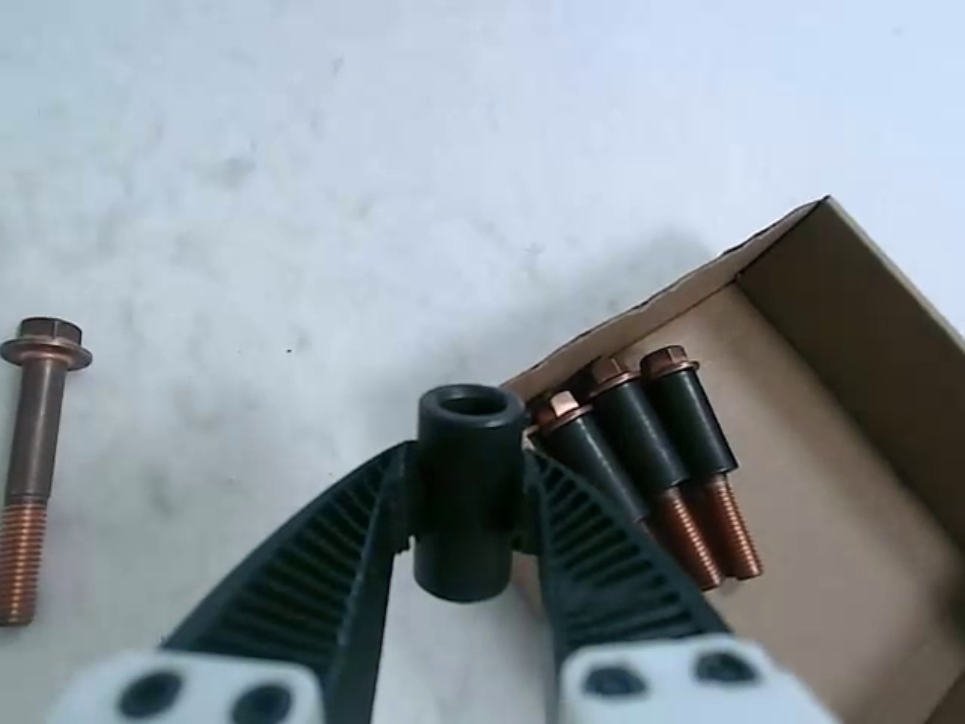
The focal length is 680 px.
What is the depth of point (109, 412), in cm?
19.1
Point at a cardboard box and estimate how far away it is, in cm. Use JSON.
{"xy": [861, 346], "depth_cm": 23.8}
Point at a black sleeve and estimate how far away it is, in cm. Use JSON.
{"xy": [466, 504], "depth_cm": 12.4}
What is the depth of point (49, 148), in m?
0.223
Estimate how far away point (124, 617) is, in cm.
17.2
